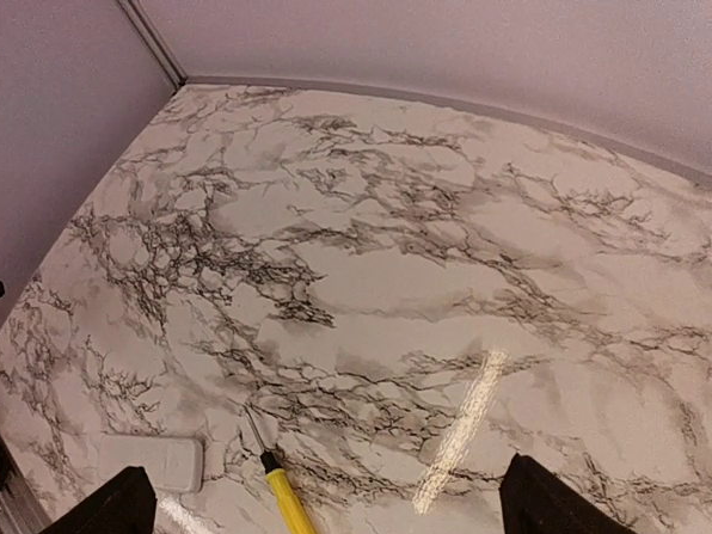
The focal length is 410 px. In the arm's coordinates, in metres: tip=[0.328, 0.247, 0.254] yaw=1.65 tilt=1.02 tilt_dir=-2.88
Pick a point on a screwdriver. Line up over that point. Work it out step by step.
Screwdriver: pixel (299, 525)
Spot straight below the gripper: (411, 495)
Gap right in the image ≈ -0.090 m
Gap up in the image ≈ -0.022 m
Image right, in the arm's axes = (cos(yaw), sin(yaw)) = (cos(1.65), sin(1.65)) = (-0.079, 0.997)
Image up, in the arm's axes = (-sin(yaw), cos(yaw)) = (-0.997, -0.079)
Move = gap right · image right + gap up · image up = -0.090 · (-0.079, 0.997) + (-0.022) · (-0.997, -0.079) = (0.029, -0.088) m
Target = tip + move = (0.328, 0.247) + (0.029, -0.088) = (0.357, 0.159) m
Length of the move = √(0.029² + (-0.088)²) = 0.093 m
Lined up before the move (within 0.02 m)? 0.093 ≥ 0.02, so no
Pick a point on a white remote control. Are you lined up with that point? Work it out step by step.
White remote control: pixel (171, 460)
Spot straight below the gripper: (411, 495)
Gap right in the image ≈ -0.226 m
Gap up in the image ≈ 0.032 m
Image right, in the arm's axes = (cos(yaw), sin(yaw)) = (cos(1.65), sin(1.65)) = (-0.079, 0.997)
Image up, in the arm's axes = (-sin(yaw), cos(yaw)) = (-0.997, -0.079)
Move = gap right · image right + gap up · image up = -0.226 · (-0.079, 0.997) + 0.032 · (-0.997, -0.079) = (-0.014, -0.228) m
Target = tip + move = (0.328, 0.247) + (-0.014, -0.228) = (0.314, 0.019) m
Length of the move = √((-0.014)² + (-0.228)²) = 0.228 m
Lined up (within 0.02 m)? 0.228 ≥ 0.02, so no
